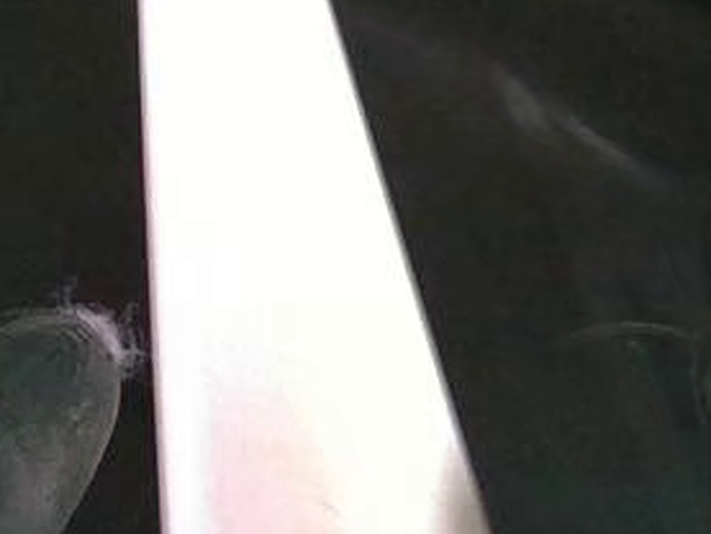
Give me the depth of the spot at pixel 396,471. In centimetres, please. approximately 12.1 centimetres
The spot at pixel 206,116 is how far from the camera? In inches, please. approximately 6.2 inches
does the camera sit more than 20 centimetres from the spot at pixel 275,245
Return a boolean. false
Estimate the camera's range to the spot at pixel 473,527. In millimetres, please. approximately 120 millimetres
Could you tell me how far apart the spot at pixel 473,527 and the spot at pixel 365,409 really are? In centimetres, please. approximately 1.9 centimetres
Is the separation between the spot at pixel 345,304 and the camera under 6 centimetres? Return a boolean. false
